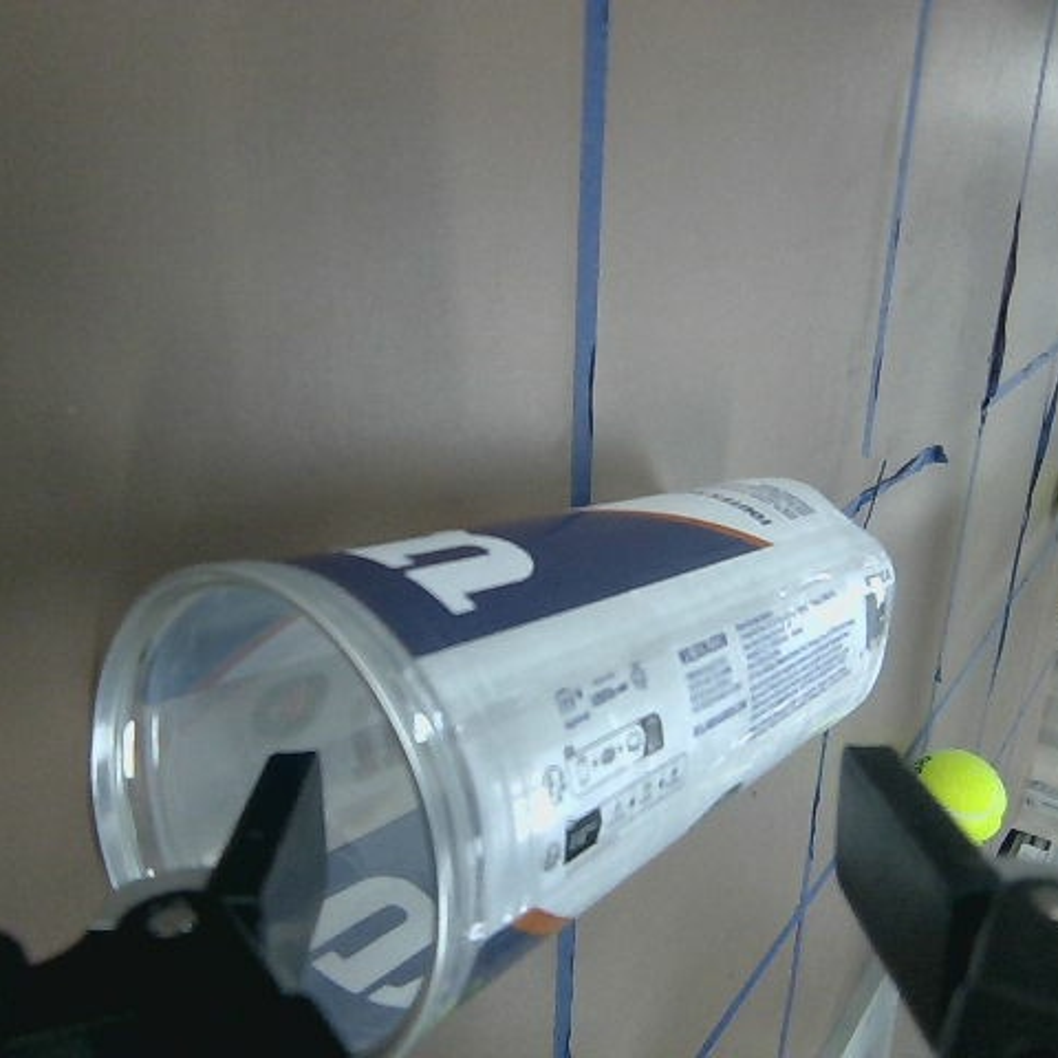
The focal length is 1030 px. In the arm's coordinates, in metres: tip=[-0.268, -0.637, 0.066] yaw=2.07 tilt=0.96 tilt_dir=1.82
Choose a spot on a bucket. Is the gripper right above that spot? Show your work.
Bucket: pixel (668, 684)
Going straight down, the gripper lands at: (583, 775)
Gap right in the picture ≈ 0.027 m
Gap up in the picture ≈ 0.002 m
Picture right, in the arm's axes = (cos(yaw), sin(yaw)) = (cos(2.07), sin(2.07)) = (-0.479, 0.878)
Picture up, in the arm's axes = (-sin(yaw), cos(yaw)) = (-0.878, -0.479)
Move = gap right · picture right + gap up · picture up = 0.027 · (-0.479, 0.878) + 0.002 · (-0.878, -0.479) = (-0.015, 0.023) m
Target = tip + move = (-0.268, -0.637) + (-0.015, 0.023) = (-0.283, -0.614) m
Distance to move = √((-0.015)² + 0.023²) = 0.027 m
Lined up (within 0.02 m)? 0.027 ≥ 0.02, so no
